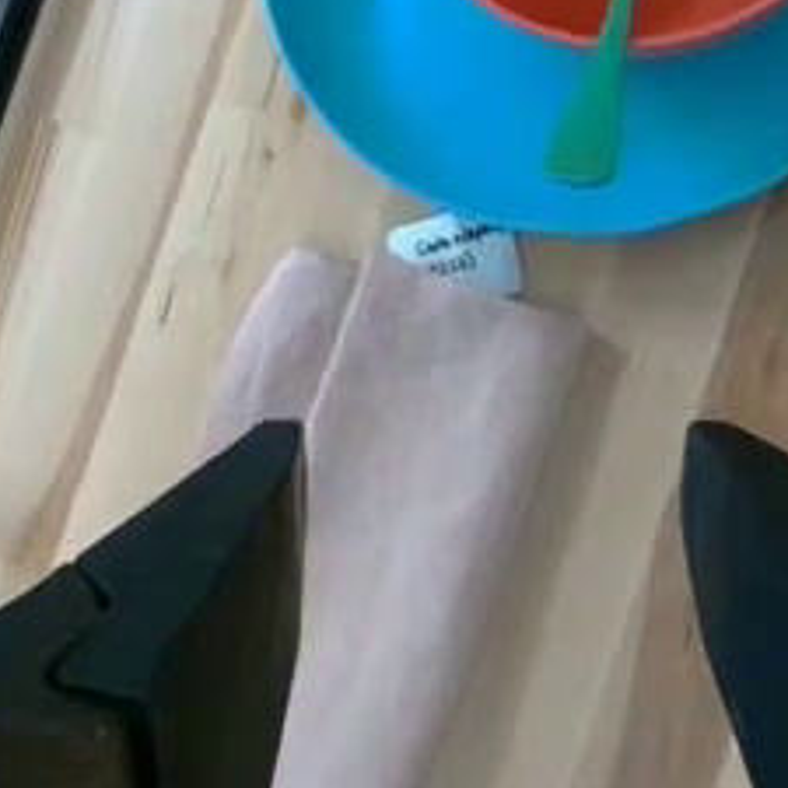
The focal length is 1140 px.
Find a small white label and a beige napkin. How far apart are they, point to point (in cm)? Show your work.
Small white label: at (460, 250), depth ≈ 42.1 cm
Beige napkin: at (446, 379), depth ≈ 41.0 cm
Gap across the image ≈ 4.7 cm
Depth gap = 42.1 − 41.0 = 1.1 cm
Distance = √(gap across the image² + depth gap²) = √(4.7² + 1.1²) = 4.8 cm
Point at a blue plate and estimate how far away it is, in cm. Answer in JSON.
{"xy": [429, 82], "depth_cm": 43.1}
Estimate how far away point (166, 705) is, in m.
0.062
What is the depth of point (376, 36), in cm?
43.8
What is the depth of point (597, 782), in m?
0.394
